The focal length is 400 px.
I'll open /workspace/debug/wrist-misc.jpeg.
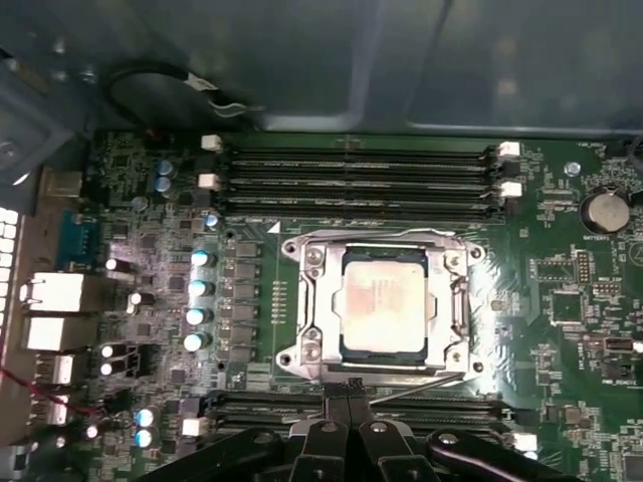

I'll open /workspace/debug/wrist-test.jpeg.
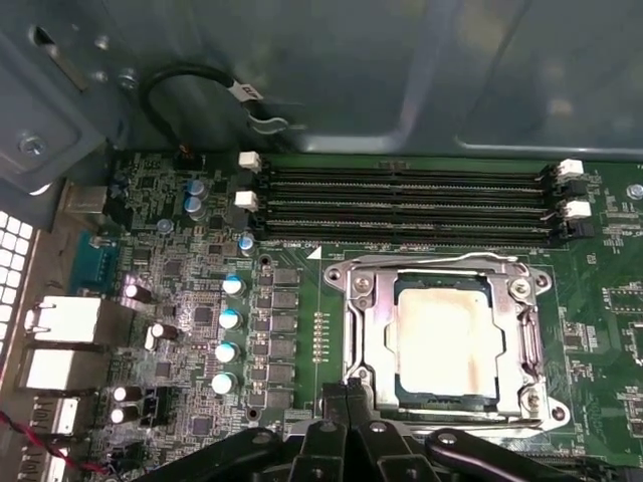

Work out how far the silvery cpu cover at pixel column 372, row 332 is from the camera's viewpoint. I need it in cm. 16.9
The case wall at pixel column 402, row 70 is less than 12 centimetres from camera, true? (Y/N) N
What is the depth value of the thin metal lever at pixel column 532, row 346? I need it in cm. 16.7
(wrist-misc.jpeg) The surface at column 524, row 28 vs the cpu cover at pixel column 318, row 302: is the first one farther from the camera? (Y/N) N
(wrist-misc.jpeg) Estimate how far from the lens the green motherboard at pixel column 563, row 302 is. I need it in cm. 19.8
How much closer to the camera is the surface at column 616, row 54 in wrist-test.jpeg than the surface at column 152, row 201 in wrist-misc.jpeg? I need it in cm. 7.4
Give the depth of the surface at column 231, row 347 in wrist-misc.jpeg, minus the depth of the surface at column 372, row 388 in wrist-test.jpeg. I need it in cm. 3.0
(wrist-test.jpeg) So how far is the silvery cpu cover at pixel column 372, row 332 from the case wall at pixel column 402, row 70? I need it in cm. 10.5
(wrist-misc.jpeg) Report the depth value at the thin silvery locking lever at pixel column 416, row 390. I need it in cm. 19.1
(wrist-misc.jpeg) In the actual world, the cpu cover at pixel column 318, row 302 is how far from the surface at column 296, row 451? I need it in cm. 9.3
